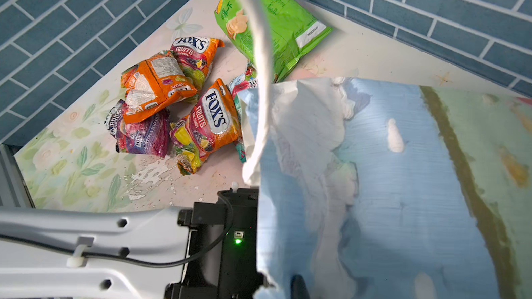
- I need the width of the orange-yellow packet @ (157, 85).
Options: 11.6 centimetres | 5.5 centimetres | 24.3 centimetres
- 11.6 centimetres
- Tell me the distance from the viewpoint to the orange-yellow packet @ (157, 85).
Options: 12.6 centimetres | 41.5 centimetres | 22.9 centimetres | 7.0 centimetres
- 41.5 centimetres
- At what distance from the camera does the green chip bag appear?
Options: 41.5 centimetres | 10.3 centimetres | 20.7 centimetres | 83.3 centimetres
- 41.5 centimetres
